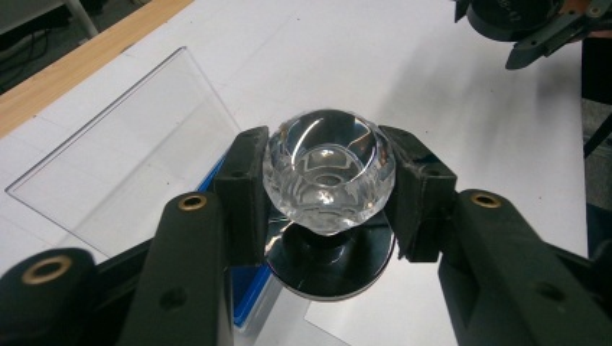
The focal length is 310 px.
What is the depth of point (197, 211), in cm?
7.4
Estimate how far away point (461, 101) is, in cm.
31.5
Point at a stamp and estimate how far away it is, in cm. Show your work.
Position in the image: (328, 173)
Endpoints: (329, 110), (329, 300)
Size in pixels = 300 − 110 = 190 px
True size ≈ 6.4 cm
Distance from the camera = focal length × true size ÷ size in pixels = 310 × 6.4 ÷ 190 = 10.4 cm
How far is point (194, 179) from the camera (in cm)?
26.5
